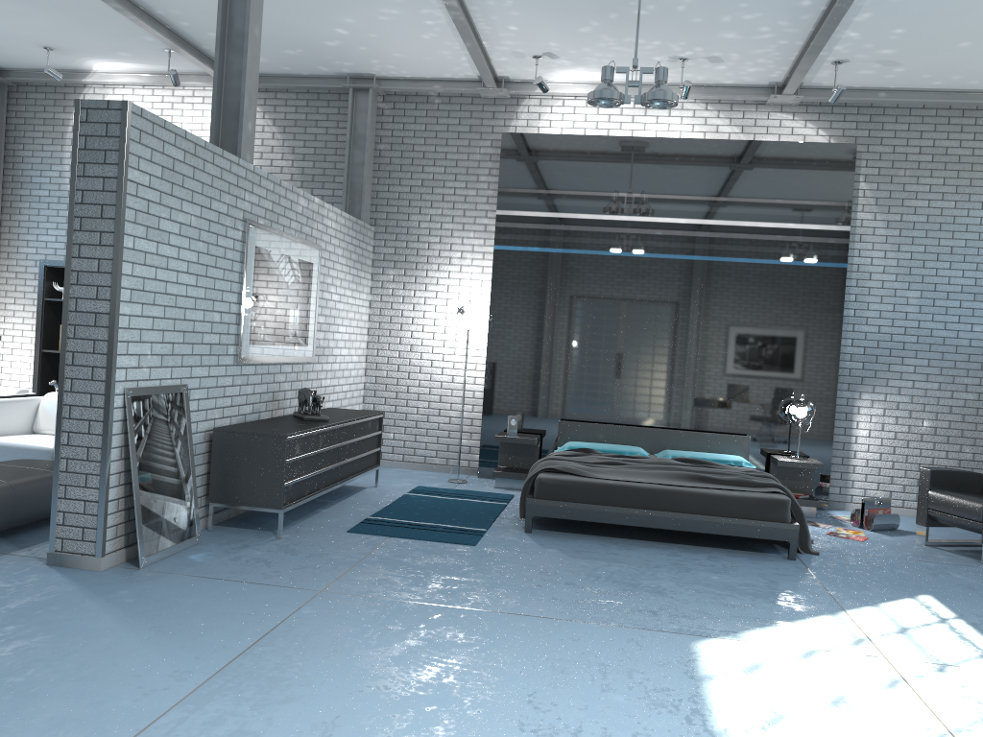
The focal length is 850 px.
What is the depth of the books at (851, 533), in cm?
712.2
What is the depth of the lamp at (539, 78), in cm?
775.7
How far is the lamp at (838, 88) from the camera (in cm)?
738.0
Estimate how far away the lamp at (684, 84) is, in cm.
757.5
